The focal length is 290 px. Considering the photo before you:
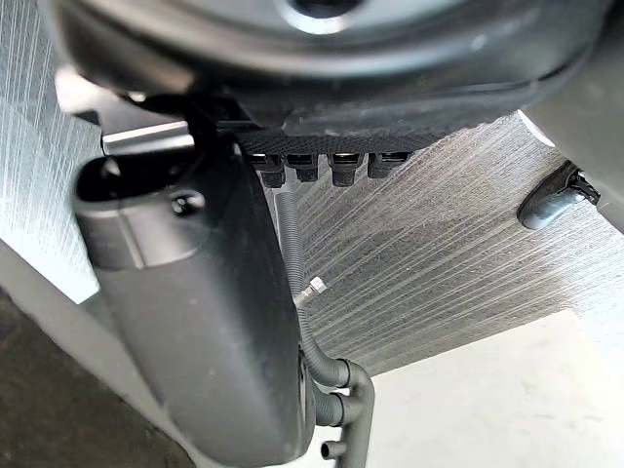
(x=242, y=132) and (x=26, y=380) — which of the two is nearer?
(x=242, y=132)

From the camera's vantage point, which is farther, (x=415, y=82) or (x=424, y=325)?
(x=424, y=325)

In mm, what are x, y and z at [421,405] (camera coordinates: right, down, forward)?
(264, 415, 740)

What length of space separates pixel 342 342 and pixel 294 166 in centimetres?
91.9

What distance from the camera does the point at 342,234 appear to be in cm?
75.6

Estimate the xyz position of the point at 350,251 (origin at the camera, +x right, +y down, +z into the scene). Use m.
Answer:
(0.090, 0.031, 0.773)

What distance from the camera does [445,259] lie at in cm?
70.4

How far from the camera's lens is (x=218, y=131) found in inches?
2.55

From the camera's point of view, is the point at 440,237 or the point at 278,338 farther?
the point at 440,237

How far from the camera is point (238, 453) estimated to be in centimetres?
7.5

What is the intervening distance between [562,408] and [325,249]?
22.28 inches

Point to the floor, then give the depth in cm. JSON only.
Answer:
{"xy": [439, 245], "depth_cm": 69.1}

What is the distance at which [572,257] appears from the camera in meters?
0.61

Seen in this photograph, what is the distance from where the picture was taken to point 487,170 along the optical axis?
0.58 m

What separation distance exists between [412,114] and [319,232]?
71.9 centimetres

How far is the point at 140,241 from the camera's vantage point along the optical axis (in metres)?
0.04

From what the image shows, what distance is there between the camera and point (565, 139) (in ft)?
0.23

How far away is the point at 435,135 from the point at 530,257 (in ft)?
2.37
